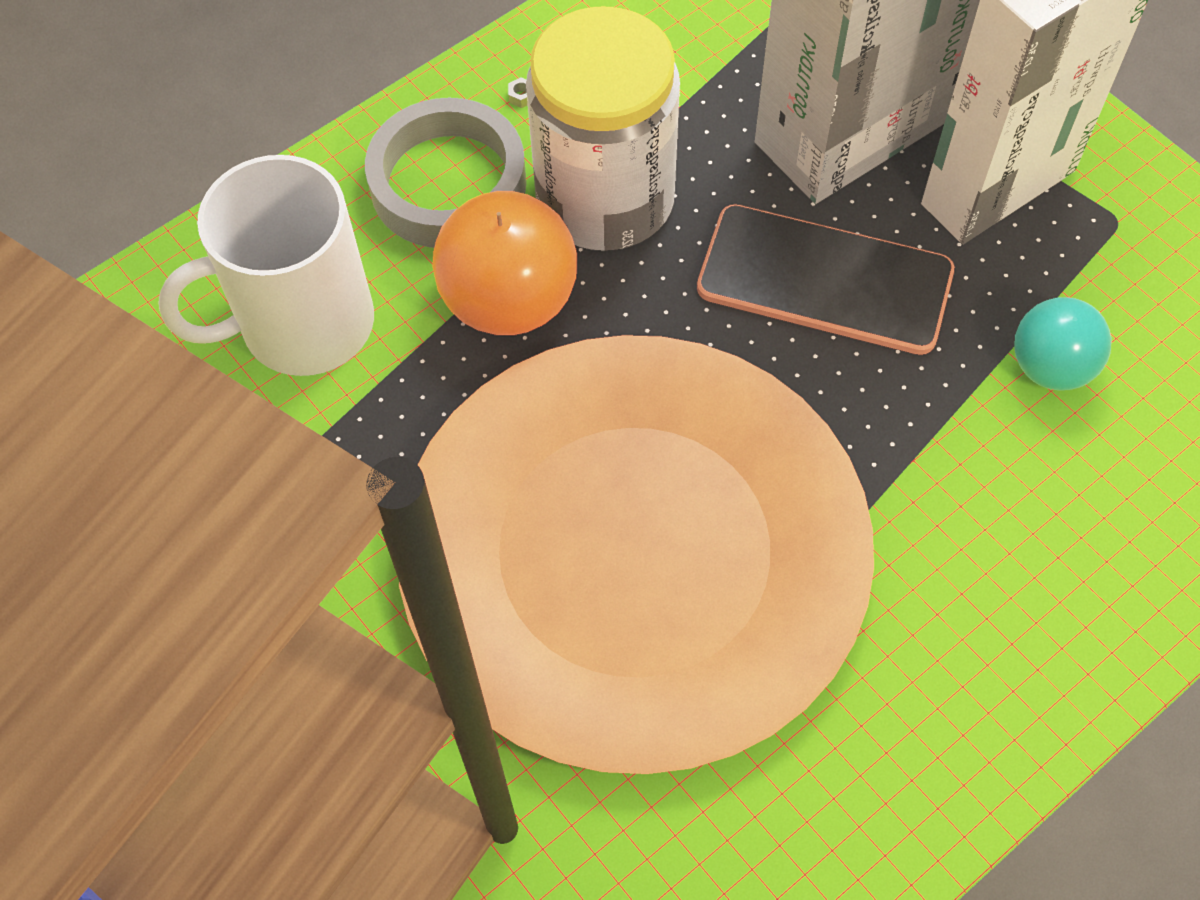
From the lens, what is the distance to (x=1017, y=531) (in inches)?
32.82

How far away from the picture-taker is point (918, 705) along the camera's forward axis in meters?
0.789

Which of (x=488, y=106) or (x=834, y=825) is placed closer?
(x=834, y=825)

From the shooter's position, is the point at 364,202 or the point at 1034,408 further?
the point at 364,202

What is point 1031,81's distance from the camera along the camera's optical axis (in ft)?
2.617

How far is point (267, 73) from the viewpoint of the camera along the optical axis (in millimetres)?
1928

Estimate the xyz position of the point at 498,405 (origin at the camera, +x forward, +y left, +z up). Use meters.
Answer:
(0.858, 0.058, 0.025)

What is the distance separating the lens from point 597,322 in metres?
0.899

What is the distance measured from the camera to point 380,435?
0.866 meters

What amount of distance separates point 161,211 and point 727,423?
1.180m

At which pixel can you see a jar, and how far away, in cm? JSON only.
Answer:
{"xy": [604, 125], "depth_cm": 81.7}

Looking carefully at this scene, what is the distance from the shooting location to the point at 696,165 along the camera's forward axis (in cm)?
95.1

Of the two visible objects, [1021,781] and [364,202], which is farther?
[364,202]

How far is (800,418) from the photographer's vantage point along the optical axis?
2.790ft

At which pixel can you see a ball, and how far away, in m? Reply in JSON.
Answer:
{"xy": [1063, 343], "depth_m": 0.831}

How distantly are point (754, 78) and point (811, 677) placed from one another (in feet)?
1.356

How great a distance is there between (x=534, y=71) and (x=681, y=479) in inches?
9.42

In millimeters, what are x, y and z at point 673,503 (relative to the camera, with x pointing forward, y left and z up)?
(839, -41, -30)

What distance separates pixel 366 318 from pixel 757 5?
1.157 feet
